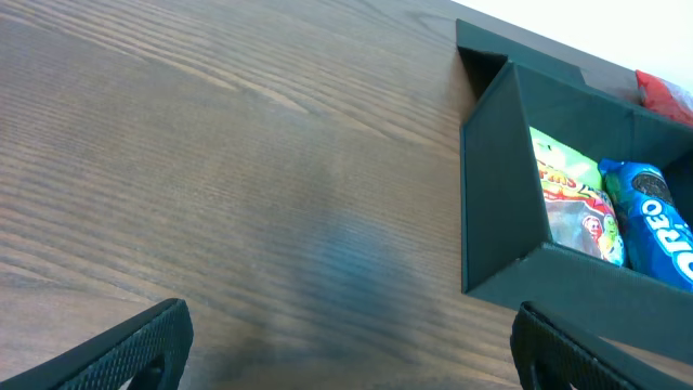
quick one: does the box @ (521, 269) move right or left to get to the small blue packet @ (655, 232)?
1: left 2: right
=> 2
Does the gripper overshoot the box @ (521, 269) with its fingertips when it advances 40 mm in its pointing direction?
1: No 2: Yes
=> 1
